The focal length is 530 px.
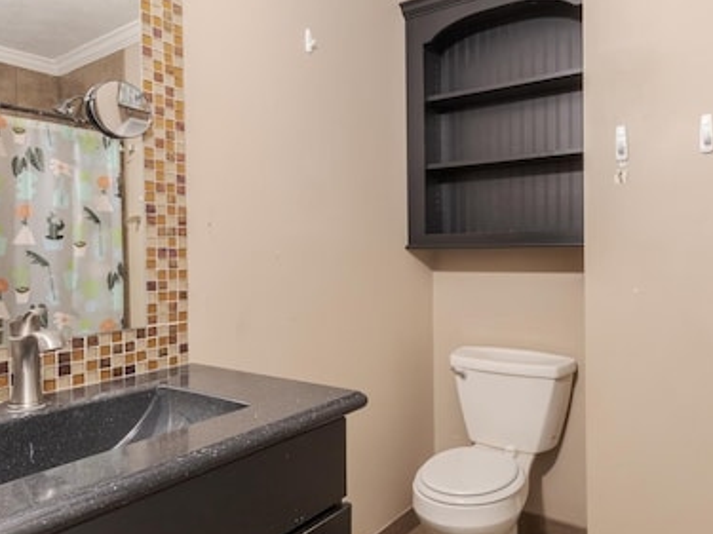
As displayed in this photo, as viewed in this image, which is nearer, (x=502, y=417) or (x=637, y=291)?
(x=637, y=291)

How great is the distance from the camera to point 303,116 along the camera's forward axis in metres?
1.82

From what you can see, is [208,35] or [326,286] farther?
[326,286]

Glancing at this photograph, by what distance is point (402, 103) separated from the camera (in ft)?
7.47

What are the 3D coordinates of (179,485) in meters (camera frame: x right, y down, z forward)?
(-0.25, 0.31, 0.82)

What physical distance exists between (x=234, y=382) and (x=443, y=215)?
139 centimetres

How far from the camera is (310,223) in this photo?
73.2 inches

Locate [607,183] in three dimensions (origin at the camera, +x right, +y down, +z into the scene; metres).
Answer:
(0.73, -0.24, 1.44)

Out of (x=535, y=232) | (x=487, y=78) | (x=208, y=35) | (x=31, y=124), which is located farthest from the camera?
(x=487, y=78)

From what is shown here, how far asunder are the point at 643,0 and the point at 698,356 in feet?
3.22

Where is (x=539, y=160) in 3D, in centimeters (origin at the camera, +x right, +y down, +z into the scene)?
(72, -42, 199)

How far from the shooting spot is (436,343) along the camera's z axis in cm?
244

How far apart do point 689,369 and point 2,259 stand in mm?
1637

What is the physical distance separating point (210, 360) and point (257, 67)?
34.6 inches

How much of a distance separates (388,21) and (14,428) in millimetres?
1880

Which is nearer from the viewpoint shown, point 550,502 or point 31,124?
point 31,124

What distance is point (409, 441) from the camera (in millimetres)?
2293

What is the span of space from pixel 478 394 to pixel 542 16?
1564 millimetres

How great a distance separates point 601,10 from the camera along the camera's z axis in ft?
4.70

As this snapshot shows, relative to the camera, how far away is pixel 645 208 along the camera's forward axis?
4.51 feet

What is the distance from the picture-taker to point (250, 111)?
1.65 meters

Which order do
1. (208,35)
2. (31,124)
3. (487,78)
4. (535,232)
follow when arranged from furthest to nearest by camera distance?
(487,78) → (535,232) → (208,35) → (31,124)

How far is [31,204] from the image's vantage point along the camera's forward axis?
4.17ft
